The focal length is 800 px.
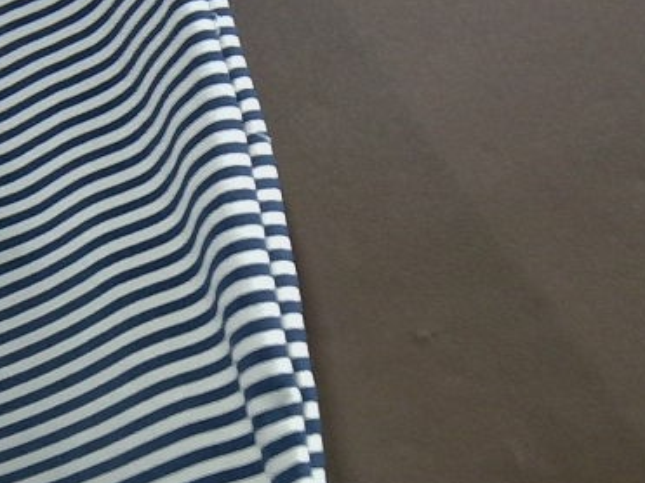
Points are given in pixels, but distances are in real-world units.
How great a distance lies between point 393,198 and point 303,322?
0.131 feet

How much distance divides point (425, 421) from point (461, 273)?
0.038 meters

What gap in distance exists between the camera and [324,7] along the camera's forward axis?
22.8cm

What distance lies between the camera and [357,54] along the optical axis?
22.3 cm

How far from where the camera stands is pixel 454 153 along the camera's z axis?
0.213m

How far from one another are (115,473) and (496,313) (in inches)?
4.05

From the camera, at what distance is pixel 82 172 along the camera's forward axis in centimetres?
22.2

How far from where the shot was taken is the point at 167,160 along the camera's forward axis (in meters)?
0.212

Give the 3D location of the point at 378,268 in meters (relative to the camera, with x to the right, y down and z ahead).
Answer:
(0.014, 0.007, 0.210)

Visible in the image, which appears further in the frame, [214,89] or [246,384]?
[214,89]

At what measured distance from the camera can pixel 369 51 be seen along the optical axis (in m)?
0.223

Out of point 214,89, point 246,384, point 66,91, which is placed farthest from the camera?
point 66,91

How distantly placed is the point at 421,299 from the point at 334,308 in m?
0.022

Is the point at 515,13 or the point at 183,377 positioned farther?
the point at 515,13

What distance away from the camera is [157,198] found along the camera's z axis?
211mm

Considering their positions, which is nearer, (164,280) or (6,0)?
(164,280)

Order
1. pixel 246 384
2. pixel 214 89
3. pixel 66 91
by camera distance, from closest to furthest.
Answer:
1. pixel 246 384
2. pixel 214 89
3. pixel 66 91

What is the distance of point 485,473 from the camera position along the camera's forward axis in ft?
0.639

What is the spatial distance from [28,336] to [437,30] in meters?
0.136

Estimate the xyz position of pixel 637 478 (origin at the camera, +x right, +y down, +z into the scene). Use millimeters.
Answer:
(74, 56, 189)

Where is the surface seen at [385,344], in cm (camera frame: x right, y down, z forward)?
(1.6, 2.6, 20.5)

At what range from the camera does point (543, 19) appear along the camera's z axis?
0.216 m

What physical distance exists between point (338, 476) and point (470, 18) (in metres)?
0.125
